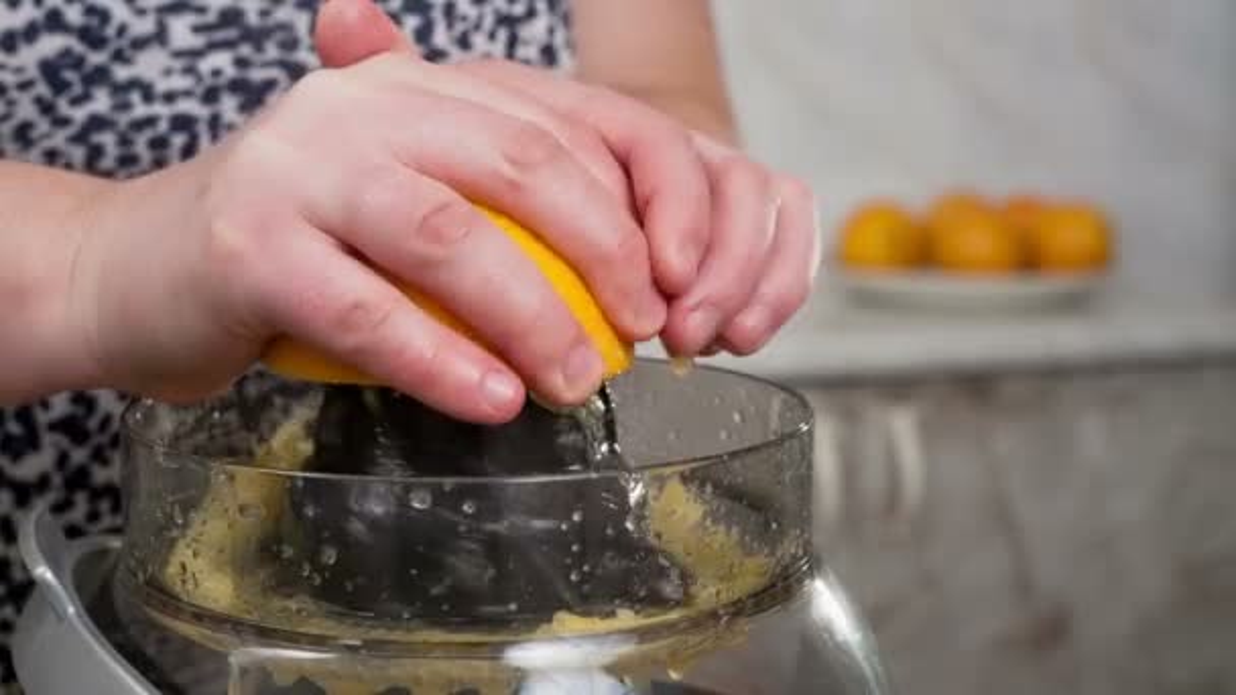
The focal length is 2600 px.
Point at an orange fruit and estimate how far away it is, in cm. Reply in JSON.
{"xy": [543, 261], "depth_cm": 59.7}
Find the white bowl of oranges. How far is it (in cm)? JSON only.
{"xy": [976, 253], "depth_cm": 187.4}
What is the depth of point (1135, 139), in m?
2.172
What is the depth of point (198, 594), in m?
0.625
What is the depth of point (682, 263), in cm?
62.0
